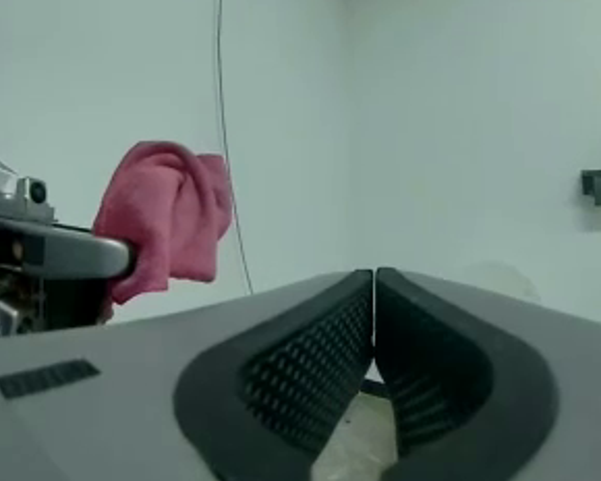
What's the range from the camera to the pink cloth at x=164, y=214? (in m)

0.233

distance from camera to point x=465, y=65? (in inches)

38.9

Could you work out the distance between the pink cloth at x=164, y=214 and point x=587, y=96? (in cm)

127.9

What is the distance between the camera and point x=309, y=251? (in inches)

48.9

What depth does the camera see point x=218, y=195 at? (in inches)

10.6

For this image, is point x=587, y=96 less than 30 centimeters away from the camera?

no

